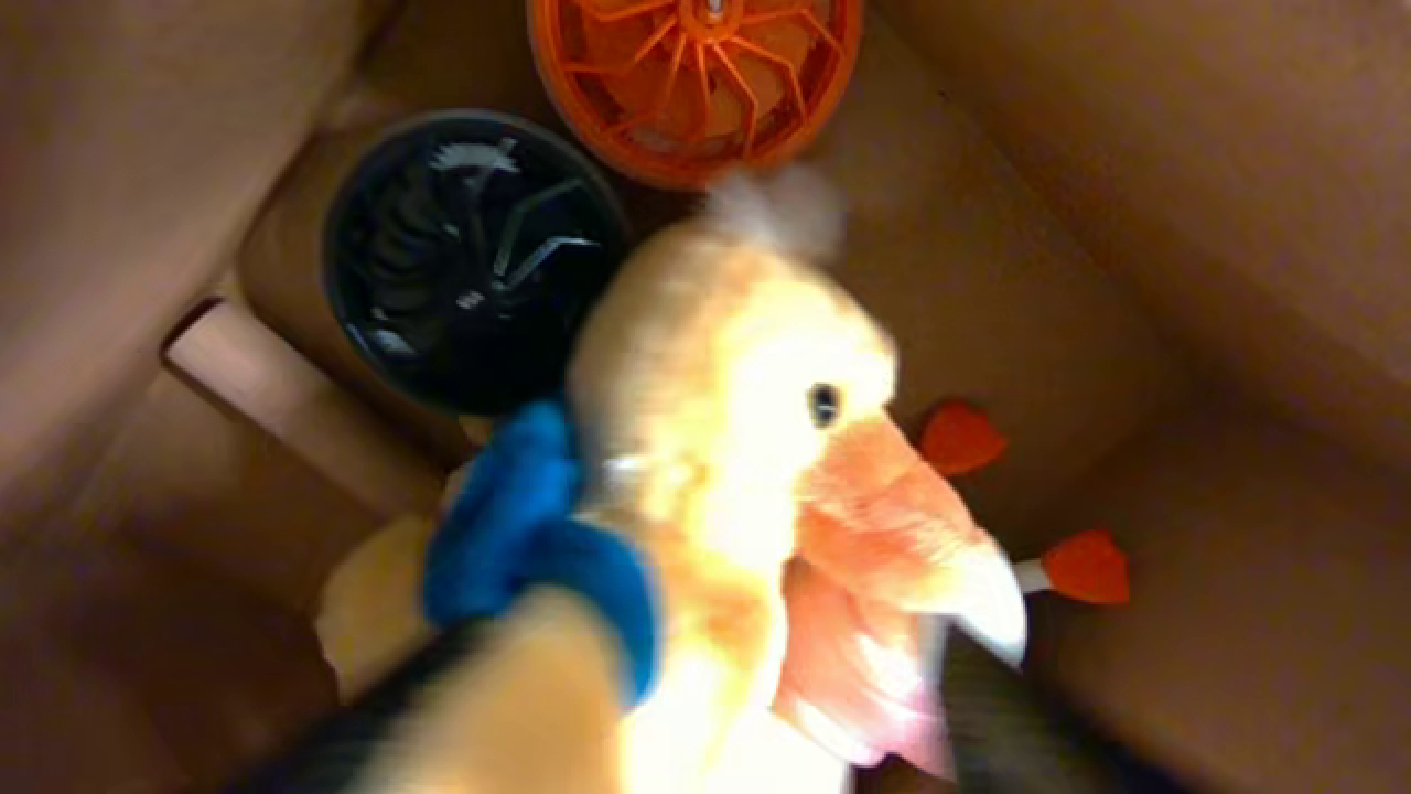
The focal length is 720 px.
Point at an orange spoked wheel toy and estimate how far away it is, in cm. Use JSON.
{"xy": [697, 84], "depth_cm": 11.6}
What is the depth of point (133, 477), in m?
0.15
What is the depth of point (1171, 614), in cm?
14.7
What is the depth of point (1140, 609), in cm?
15.2
